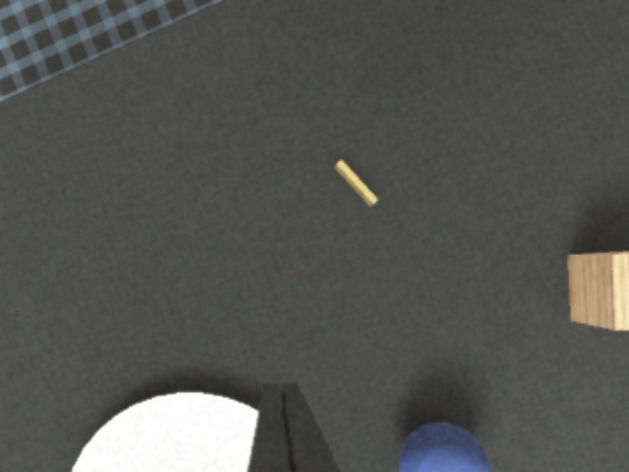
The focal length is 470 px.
What is the up/down distance the TCP must travel in the tool frame to align with the driver bit @ (356, 182) (cm)?
Answer: up 2.6
offset fingertips→the ball @ (446, 469), gripper frame, all three axes
[cm]
Answer: right 10.9, down 12.4 and forward 8.9
How far left or right should I steer the arm to line up with the driver bit @ (356, 182) (cm)?
Answer: right 6.7
Looking at this frame, how far are the fingertips from the spot at pixel (159, 71) (cm)?
Answer: 28.0
What's the remaining forward stroke to the driver bit @ (356, 182) (cm)?
Answer: 20.1
